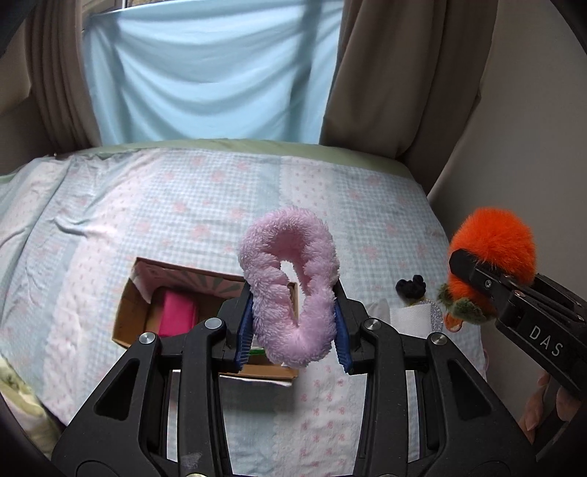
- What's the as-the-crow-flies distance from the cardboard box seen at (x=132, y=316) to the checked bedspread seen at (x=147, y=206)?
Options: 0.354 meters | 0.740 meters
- 0.354 meters
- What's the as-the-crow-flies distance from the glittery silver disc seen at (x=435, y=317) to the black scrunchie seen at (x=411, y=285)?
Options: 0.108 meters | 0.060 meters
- 0.108 meters
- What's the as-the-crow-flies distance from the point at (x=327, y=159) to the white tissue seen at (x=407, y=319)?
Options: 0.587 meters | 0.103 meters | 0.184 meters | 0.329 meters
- 0.587 meters
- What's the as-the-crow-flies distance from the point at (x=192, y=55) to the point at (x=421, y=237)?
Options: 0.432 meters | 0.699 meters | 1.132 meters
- 1.132 meters
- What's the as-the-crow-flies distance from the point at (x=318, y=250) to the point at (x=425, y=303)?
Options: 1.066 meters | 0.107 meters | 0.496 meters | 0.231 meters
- 0.496 meters
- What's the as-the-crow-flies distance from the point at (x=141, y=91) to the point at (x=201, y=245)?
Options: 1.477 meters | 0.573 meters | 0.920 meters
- 0.920 meters
